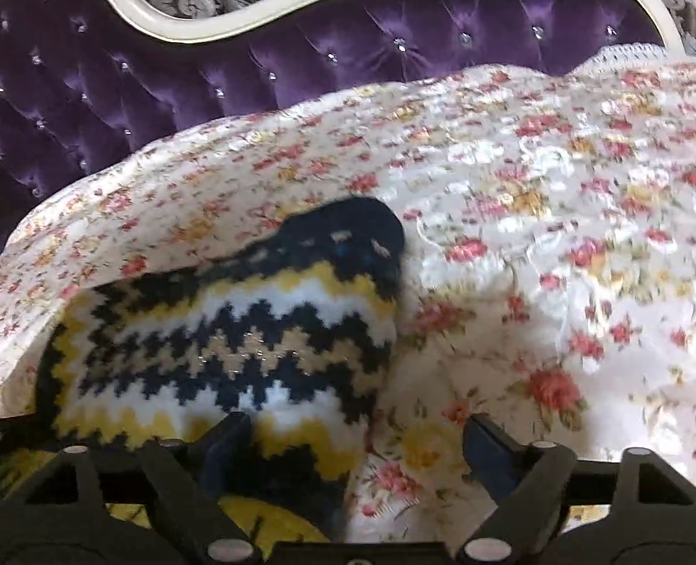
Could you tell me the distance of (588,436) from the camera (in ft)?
0.439

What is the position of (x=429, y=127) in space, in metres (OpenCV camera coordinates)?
(0.071, -0.139, 0.368)

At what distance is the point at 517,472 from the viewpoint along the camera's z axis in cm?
8.9

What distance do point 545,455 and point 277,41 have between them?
622 millimetres

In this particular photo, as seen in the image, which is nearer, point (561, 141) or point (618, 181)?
point (618, 181)

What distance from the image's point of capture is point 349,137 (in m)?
0.398

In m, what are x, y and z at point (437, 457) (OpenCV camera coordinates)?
(0.031, 0.061, 0.142)

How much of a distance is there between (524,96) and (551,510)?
1.393 ft

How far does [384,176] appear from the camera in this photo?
315 mm

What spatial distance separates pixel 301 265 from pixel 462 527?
0.111 meters

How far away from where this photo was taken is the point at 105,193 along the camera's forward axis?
524 mm

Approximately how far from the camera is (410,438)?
151 mm

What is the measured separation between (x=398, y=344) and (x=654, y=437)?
0.370ft

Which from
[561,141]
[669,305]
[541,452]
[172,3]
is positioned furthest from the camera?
[172,3]

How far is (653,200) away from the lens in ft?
0.711

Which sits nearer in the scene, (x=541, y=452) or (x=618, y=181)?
(x=541, y=452)

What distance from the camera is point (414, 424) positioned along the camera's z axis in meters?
0.155

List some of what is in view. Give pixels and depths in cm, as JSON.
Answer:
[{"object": "tufted purple velvet headboard", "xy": [82, 85], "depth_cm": 59.6}]
